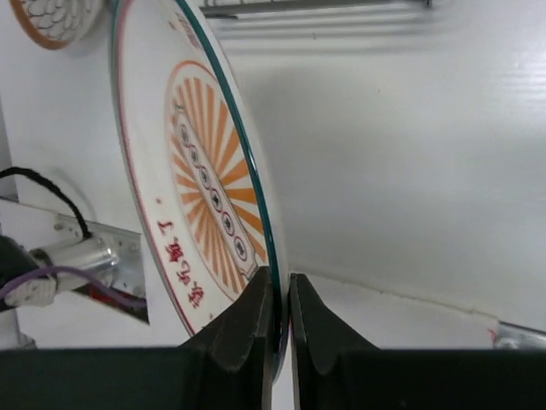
Q: How much further from the camera does point (58, 226) appear to be than point (139, 86)? Use a full sentence.
A: From the camera, point (58, 226) is more distant than point (139, 86) by 403mm.
Q: Which one is more distant from the lens: point (244, 278) or point (512, 324)? Use a full sentence.
A: When point (244, 278) and point (512, 324) are compared by camera distance, the farther is point (512, 324).
Q: how far behind point (536, 98), depth-wise, is point (435, 288)? Use a full sentence.
A: Taking point (536, 98) as the reference, point (435, 288) is farther away by 61mm.
